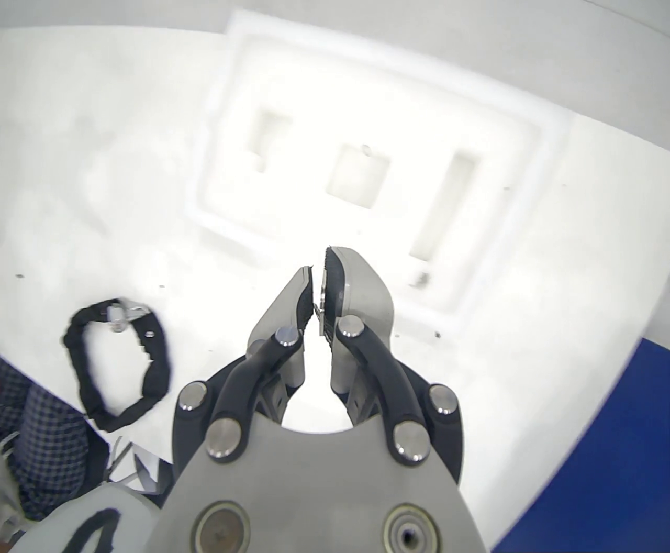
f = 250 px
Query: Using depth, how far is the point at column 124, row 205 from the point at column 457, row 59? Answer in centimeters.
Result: Around 41.4 centimeters.
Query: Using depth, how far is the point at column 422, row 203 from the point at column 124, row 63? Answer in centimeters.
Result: Around 39.2 centimeters.
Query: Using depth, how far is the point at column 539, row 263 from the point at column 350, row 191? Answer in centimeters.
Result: Around 20.3 centimeters.
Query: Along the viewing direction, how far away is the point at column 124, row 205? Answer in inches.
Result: Around 12.6 inches.
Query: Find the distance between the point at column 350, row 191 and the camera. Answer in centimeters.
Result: Around 23.7 centimeters.
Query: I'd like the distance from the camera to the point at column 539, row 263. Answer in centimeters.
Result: Around 24.0 centimeters.
